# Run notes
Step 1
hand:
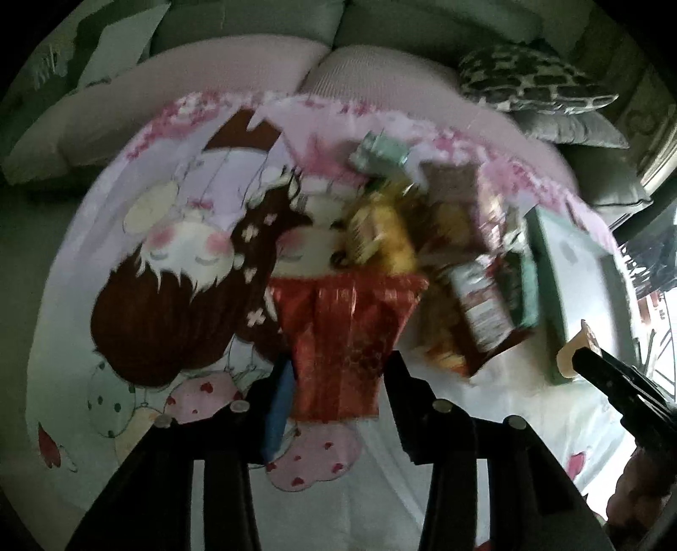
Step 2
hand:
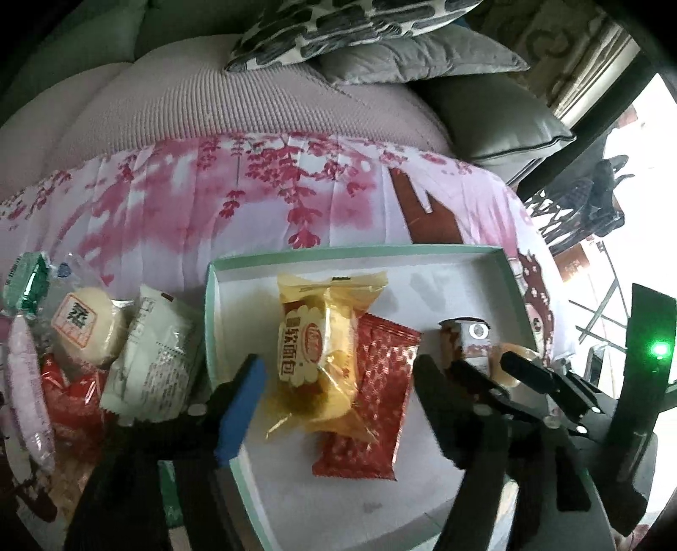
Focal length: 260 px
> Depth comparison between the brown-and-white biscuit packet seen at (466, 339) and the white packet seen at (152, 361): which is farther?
brown-and-white biscuit packet
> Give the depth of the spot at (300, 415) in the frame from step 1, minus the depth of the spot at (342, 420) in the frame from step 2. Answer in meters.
-0.024
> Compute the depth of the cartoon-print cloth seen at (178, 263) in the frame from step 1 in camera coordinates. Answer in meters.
0.187
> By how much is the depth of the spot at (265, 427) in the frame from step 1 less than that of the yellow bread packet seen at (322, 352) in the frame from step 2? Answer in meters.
0.057
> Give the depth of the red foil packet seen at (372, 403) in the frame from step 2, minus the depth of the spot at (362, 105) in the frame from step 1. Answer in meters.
-0.168
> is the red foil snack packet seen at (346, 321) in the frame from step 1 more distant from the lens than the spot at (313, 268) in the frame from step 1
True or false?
false
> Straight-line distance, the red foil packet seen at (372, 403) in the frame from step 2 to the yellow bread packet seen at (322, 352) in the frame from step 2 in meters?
0.069
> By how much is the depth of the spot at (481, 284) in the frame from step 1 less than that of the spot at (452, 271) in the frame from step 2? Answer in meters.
0.080
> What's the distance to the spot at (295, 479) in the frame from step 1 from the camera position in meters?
0.145
